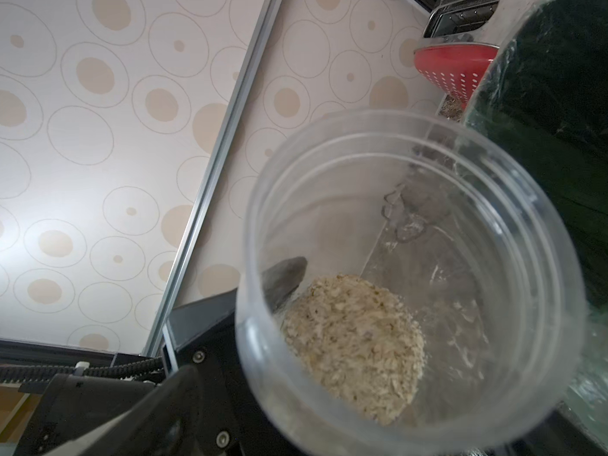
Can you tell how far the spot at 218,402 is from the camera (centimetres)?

The spot at 218,402 sits about 16.2cm away.

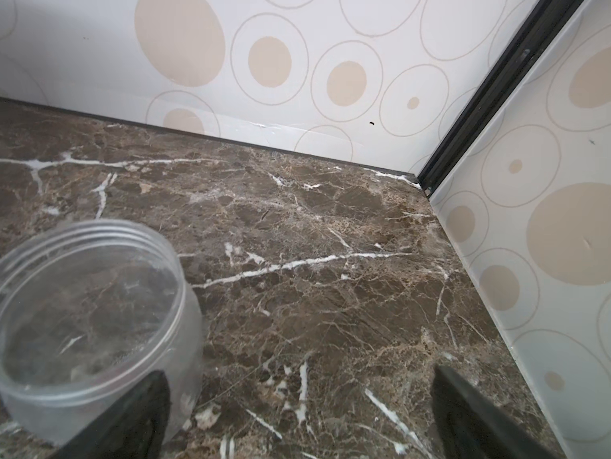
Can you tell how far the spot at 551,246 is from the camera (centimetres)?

The spot at 551,246 sits about 32.6cm away.

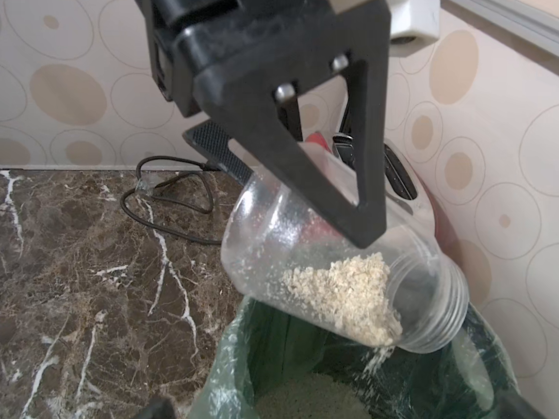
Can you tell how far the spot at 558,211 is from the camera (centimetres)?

The spot at 558,211 sits about 35.2cm away.

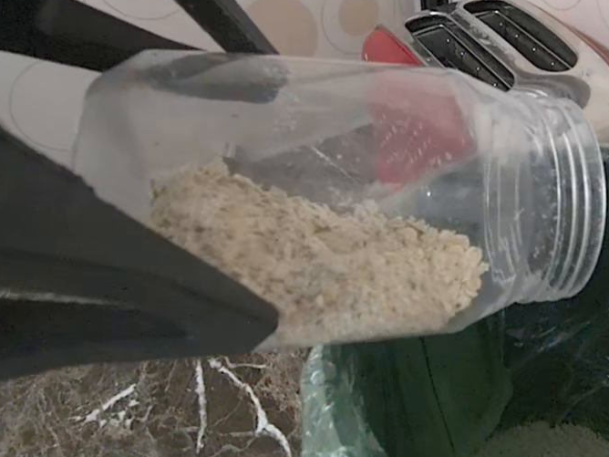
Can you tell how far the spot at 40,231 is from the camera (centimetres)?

The spot at 40,231 sits about 10.6cm away.

